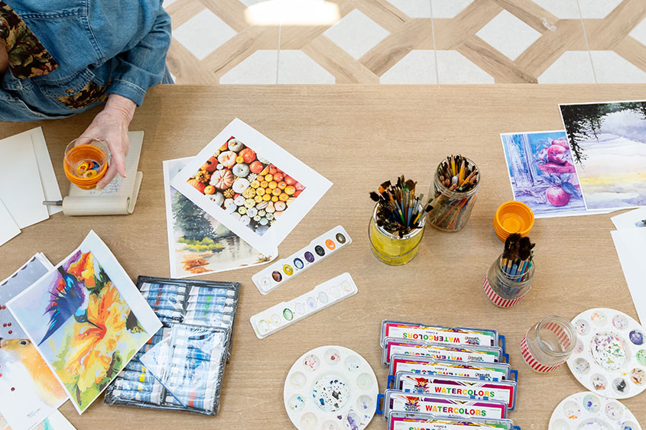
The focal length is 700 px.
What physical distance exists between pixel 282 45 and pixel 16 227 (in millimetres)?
1348

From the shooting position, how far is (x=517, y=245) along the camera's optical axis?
3.90 feet

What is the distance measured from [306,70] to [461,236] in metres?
1.27

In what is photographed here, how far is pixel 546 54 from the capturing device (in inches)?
97.0

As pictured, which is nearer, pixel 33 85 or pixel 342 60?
pixel 33 85

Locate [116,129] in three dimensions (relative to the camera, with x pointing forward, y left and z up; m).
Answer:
(1.42, 0.41, 0.17)

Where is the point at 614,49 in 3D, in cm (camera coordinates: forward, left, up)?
(247, -106, 61)

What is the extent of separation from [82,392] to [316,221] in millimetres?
520

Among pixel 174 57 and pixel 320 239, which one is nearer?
pixel 320 239

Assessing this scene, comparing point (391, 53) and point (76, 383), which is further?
point (391, 53)

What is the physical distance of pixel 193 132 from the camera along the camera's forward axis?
1497 millimetres

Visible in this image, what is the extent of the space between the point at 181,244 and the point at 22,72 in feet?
1.44

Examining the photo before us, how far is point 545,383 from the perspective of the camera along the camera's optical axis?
4.12ft

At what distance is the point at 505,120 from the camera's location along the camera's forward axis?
1.47 m

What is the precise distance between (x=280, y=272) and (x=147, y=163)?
370 mm

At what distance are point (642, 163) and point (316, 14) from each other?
1482 mm

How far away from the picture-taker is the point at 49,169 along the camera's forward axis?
57.8 inches

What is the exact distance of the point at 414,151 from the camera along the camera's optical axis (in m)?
1.44

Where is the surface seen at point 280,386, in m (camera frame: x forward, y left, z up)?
(1.27, 0.07, -0.30)

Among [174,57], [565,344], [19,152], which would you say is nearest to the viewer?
[565,344]

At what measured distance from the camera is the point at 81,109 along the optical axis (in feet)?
4.87

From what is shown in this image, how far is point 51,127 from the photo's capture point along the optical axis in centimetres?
152

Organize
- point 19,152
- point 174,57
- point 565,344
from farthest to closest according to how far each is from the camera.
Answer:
point 174,57 > point 19,152 > point 565,344
